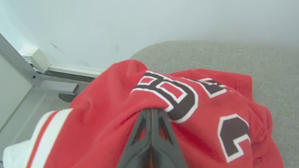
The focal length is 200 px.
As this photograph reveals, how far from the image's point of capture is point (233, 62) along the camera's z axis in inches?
11.81

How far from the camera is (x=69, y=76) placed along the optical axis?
720mm

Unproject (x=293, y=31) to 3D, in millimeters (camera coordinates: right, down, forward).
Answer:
(270, -98, 380)

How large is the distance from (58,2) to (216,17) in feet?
1.267

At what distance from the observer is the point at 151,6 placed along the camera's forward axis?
44.7 cm

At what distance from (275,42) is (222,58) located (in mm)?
174

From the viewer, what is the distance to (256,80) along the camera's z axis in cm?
26.7

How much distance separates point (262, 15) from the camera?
15.00 inches

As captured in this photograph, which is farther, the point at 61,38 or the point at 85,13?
the point at 61,38

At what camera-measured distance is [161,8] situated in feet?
1.454

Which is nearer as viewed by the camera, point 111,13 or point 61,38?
point 111,13

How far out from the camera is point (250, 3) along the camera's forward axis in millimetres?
376

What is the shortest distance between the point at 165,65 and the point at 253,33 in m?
0.217

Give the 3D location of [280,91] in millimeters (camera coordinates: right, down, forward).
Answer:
(163, 10, 246)

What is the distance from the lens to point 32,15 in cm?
58.5

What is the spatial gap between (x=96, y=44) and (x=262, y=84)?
44.7 centimetres

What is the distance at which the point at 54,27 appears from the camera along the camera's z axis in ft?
1.925

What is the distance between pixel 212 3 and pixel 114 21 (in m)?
0.232

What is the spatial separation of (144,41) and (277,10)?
0.927 ft

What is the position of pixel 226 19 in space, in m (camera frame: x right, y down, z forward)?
(0.153, -0.126, 0.410)
